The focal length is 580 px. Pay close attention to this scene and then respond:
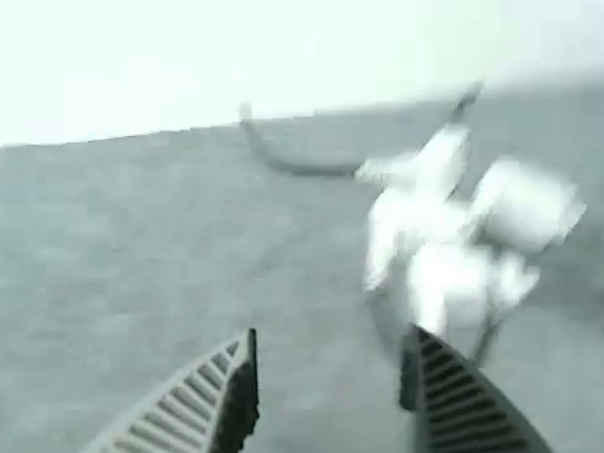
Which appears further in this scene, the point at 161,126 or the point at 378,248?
the point at 161,126

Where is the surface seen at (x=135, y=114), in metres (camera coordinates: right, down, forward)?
(-0.126, -0.084, 0.444)

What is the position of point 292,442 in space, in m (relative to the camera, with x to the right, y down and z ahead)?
(-0.004, 0.089, 0.235)

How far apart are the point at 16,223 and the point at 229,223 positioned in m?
0.125

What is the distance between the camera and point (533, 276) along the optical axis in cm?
32.2

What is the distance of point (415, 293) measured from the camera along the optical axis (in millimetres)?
276

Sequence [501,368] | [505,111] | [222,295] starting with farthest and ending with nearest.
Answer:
[505,111] > [222,295] > [501,368]

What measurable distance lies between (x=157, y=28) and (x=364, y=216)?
200mm

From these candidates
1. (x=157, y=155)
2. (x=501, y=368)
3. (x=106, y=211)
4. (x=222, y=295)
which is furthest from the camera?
(x=157, y=155)

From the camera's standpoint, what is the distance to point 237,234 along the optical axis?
0.345 m

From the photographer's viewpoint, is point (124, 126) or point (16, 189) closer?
point (16, 189)

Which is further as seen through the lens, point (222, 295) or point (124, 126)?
point (124, 126)

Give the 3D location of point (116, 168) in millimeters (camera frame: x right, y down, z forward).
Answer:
(-128, -40, 402)

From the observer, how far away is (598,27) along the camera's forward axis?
19.25 inches

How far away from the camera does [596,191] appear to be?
0.391m

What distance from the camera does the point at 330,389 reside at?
257 millimetres

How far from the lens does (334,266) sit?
12.77 inches

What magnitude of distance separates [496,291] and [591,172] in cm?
18.9

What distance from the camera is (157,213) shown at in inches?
14.18

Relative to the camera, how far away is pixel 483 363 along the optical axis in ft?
0.895

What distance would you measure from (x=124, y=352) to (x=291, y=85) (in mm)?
270

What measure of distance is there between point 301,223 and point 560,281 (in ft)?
0.499
